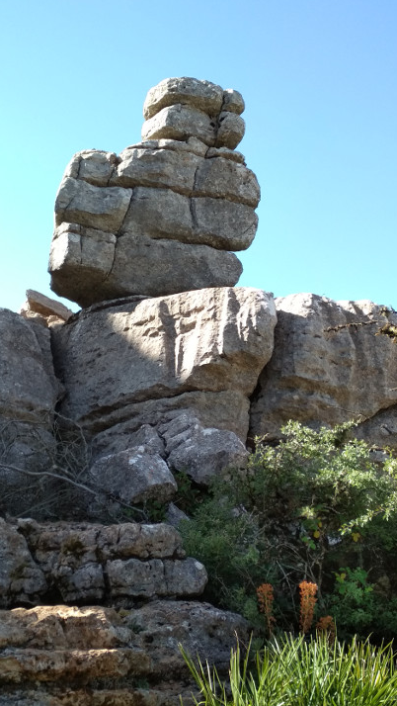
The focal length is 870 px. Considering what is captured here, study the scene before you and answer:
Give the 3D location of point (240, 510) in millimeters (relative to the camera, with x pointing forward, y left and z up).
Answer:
(7959, -383, -1438)

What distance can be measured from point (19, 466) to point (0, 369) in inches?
62.0

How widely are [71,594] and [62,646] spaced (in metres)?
1.04

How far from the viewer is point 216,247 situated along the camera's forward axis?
12.3m

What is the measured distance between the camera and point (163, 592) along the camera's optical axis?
21.1ft

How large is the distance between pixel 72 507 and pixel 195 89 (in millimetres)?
7021

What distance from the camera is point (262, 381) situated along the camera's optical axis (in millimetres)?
10681

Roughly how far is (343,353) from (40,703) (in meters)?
6.83

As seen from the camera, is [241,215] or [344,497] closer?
[344,497]

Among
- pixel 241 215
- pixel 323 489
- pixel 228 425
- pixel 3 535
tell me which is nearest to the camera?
pixel 3 535

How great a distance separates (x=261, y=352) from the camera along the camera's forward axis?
10234 millimetres

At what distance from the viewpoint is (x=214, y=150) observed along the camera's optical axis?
500 inches

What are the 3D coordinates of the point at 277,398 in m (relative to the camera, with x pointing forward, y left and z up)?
(10.49, -0.96, -0.55)

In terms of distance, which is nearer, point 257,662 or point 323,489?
point 257,662

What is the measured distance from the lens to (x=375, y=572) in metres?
7.48

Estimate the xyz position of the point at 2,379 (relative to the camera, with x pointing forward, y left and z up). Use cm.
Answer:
(1031, 232, -31)

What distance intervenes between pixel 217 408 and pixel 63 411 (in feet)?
6.76

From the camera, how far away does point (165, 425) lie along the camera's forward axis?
9.88 meters

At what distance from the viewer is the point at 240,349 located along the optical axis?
10180mm

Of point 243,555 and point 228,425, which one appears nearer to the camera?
point 243,555

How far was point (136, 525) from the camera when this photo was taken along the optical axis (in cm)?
668

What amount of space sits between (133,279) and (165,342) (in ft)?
5.03

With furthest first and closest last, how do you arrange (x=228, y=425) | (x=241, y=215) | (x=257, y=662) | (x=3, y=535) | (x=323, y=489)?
1. (x=241, y=215)
2. (x=228, y=425)
3. (x=323, y=489)
4. (x=3, y=535)
5. (x=257, y=662)
